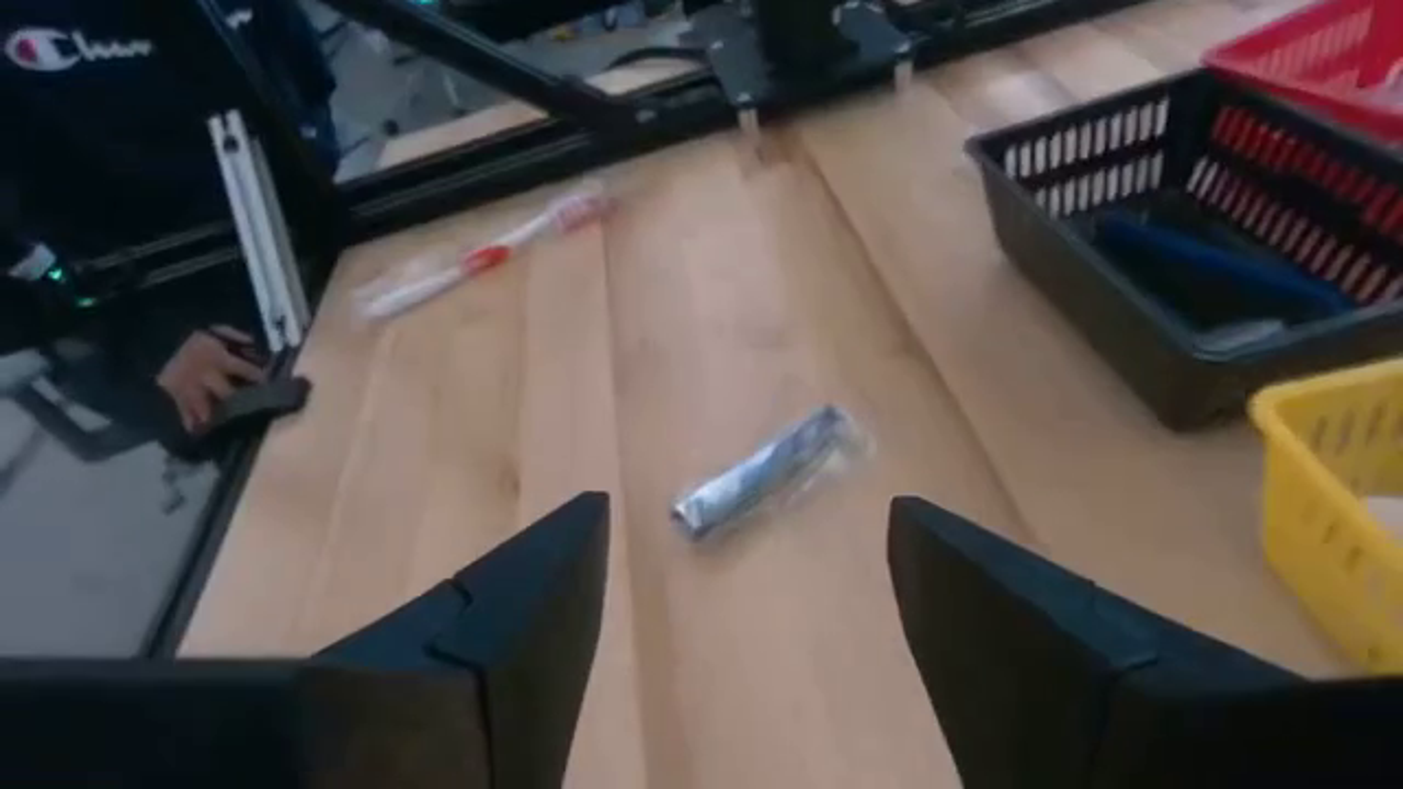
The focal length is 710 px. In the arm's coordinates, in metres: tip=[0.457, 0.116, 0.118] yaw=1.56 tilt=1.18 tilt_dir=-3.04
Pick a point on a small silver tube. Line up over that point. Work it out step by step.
Small silver tube: at (763, 474)
Going straight down, the gripper lands: below the image
Offset right in the image ~ -0.017 m
Offset up in the image ~ 0.108 m
Image right, in the arm's axes = (cos(yaw), sin(yaw)) = (cos(1.56), sin(1.56)) = (0.011, 1.000)
Image up, in the arm's axes = (-sin(yaw), cos(yaw)) = (-1.000, 0.011)
Move = offset right * image right + offset up * image up = -0.017 * (0.011, 1.000) + 0.108 * (-1.000, 0.011) = (-0.108, -0.016) m
Target = tip + move = (0.457, 0.116) + (-0.108, -0.016) = (0.349, 0.100) m
Distance to move = sqrt((-0.108)**2 + (-0.016)**2) = 0.109 m
Lined up before the move (within 0.02 m)? 0.109 >= 0.02, so no
